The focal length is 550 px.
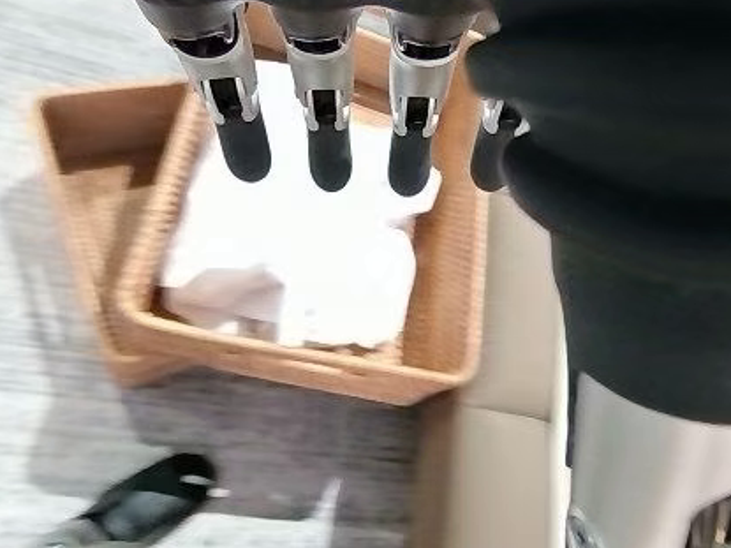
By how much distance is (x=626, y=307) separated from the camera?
0.198ft

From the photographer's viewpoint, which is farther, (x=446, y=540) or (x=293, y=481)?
(x=293, y=481)

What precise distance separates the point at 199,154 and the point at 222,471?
32.4cm

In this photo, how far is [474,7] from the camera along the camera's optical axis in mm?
98

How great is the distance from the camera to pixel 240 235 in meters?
0.414

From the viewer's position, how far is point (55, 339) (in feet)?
1.803

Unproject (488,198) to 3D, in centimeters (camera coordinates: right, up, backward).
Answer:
(11.1, 6.9, -49.7)

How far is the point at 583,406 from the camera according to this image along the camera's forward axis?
71mm

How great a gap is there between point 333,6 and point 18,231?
0.601 metres

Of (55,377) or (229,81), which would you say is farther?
(55,377)

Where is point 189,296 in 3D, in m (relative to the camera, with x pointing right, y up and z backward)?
(-0.139, -0.018, -0.425)

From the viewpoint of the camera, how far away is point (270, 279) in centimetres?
39.9

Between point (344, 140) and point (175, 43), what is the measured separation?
62 mm

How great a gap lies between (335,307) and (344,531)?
287 millimetres

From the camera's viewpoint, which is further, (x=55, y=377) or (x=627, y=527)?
(x=55, y=377)

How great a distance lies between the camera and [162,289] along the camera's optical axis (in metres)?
0.438

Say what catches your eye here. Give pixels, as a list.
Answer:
- basket [73, 125]

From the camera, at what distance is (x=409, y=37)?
0.130 metres
